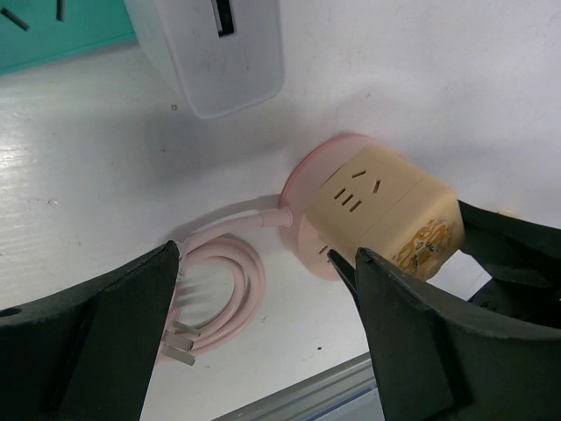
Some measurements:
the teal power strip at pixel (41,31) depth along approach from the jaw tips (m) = 0.033
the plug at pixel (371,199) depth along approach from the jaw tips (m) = 0.028
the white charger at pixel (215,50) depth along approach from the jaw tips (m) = 0.006
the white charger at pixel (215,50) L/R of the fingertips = left
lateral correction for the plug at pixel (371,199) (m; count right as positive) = +0.049
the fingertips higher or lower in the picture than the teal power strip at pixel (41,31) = lower
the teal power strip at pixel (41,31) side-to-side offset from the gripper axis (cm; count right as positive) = -7.2
